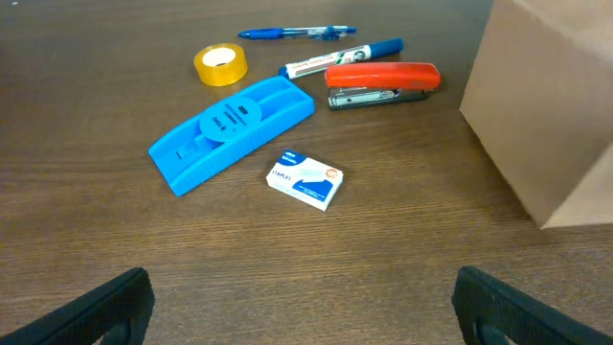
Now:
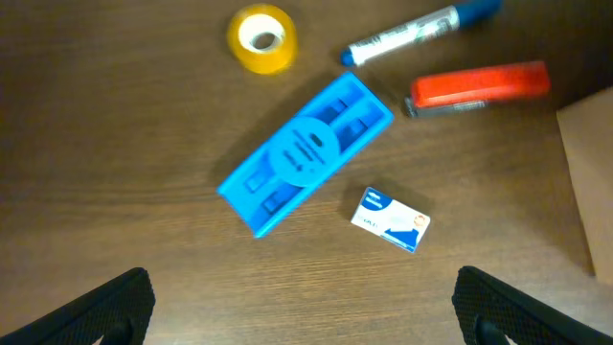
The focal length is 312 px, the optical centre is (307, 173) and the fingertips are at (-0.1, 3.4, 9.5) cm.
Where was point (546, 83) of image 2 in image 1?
[435, 74]
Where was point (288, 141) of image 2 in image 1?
[219, 111]
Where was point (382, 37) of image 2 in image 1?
[311, 59]
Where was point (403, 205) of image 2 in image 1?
[317, 162]
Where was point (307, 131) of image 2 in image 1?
[237, 105]
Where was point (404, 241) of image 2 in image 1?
[315, 191]
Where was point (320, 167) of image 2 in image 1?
[242, 127]
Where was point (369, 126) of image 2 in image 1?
[291, 104]
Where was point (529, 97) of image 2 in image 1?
[423, 84]
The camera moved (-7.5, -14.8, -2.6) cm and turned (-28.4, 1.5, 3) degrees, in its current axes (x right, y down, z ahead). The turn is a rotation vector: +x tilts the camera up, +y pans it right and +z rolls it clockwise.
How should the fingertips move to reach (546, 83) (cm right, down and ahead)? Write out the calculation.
Match in image 1: (435, 74)
Lens distortion: small
With the camera's turn undone = (435, 74) rotated by (28.4, -1.5, -3) degrees = (459, -157)
Shift in y = -157 − 83 = -240 px
Pixels from centre = -157 − 173 = -330 px
Depth = (focal length × move down − pixels from centre × move ahead) ÷ shift = (312 × (-14.8) − (-330) × (-2.6)) ÷ (-240) = (-4617.6 − 858) ÷ (-240) = -5475.6 ÷ (-240) = 22.8 cm
Right of the camera ≈ 17.7 cm
Down from the camera ≈ -6.6 cm
Offset = (right, down, depth) − fingertips = (17.7, -6.6, 22.8) − (-0.1, 3.4, 9.5) = (17.8, -10.0, 13.3) cm
Would the fingertips close on that exact spot? no
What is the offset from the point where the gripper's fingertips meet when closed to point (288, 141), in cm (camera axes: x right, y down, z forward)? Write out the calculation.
Match in image 1: (219, 111)
Lens distortion: small
With the camera's turn undone = (219, 111) rotated by (28.4, -1.5, -3) degrees = (176, -80)
Shift in y = -80 − 141 = -221 px
Pixels from centre = -80 − 173 = -253 px
Depth = (focal length × move down − pixels from centre × move ahead) ÷ shift = (312 × (-14.8) − (-253) × (-2.6)) ÷ (-221) = (-4617.6 − 657.8) ÷ (-221) = -5275.4 ÷ (-221) = 23.9 cm
Right of the camera = (x − centre x) × depth ÷ focal length = (288 − 307) × 23.9 ÷ 312 = -1.5 cm
Down from the camera = (y − centre y) × depth ÷ focal length = (141 − 173) × 23.9 ÷ 312 = -2.5 cm
Offset = (right, down, depth) − fingertips = (-1.5, -2.5, 23.9) − (-0.1, 3.4, 9.5) = (-1.4, -5.9, 14.4) cm
Would the fingertips close on that exact spot? no
